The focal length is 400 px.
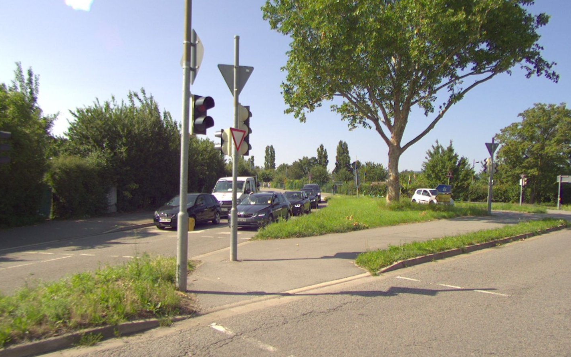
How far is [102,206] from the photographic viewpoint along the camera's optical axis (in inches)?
738

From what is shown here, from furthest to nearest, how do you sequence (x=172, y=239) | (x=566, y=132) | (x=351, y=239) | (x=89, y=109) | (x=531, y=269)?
1. (x=566, y=132)
2. (x=89, y=109)
3. (x=172, y=239)
4. (x=351, y=239)
5. (x=531, y=269)

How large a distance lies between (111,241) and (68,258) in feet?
10.0

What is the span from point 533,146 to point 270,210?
46.6 meters

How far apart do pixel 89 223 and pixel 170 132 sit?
9361 millimetres

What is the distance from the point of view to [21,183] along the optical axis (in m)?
14.7

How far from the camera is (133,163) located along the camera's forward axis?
69.8 feet

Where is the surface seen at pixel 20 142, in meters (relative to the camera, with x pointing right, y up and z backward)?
(-9.60, 1.28, -13.93)

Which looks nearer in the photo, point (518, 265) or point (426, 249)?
point (518, 265)

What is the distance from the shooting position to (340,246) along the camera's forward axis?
35.5ft

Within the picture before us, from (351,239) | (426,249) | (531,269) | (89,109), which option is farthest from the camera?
(89,109)

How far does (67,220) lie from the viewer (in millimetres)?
17171

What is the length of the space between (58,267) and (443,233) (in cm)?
1170

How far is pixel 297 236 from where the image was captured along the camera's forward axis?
13109 millimetres

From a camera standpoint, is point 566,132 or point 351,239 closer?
point 351,239

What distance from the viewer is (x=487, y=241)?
11.6 metres

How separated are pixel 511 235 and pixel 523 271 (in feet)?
19.0

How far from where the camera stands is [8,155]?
13.2m

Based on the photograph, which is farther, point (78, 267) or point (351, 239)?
point (351, 239)

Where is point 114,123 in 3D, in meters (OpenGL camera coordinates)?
(-9.32, 2.91, -21.31)

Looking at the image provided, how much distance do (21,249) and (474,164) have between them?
51807 millimetres

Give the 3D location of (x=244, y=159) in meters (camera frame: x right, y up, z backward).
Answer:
(-6.81, 2.93, -65.42)

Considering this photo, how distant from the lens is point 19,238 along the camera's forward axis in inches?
502
